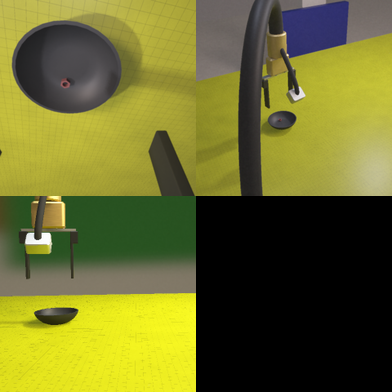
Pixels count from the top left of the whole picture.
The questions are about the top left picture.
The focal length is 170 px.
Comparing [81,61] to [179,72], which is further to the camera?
[179,72]

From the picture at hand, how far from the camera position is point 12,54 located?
17.0 centimetres

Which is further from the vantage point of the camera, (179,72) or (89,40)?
(179,72)

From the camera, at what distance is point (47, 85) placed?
188mm

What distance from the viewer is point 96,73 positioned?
18.6cm

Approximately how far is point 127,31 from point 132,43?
14mm

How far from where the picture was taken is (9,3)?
14.0cm

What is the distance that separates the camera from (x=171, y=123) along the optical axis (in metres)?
0.26

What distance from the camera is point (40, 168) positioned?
0.33m

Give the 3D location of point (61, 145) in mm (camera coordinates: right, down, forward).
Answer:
(-62, 79, 281)

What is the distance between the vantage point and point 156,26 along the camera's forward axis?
6.43 inches

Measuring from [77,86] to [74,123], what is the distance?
0.234ft

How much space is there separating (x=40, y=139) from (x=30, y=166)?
0.09 metres

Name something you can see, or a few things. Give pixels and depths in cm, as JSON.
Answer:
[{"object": "bowl", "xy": [68, 60], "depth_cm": 17.5}, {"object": "nut", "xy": [64, 85], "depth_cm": 19.1}]

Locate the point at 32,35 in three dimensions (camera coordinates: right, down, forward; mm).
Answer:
(-54, -52, 138)

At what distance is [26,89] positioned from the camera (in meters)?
0.17

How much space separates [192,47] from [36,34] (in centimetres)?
15.4

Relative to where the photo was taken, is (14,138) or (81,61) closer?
(81,61)
